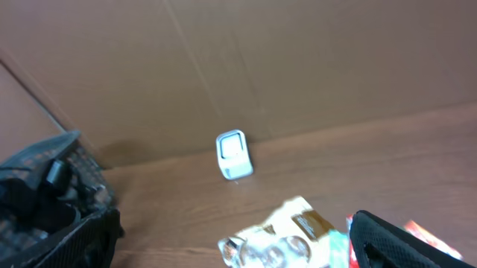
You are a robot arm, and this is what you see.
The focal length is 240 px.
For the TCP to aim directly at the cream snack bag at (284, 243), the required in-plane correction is 95 mm right and 333 mm down.
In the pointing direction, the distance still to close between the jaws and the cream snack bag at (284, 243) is 278 mm.
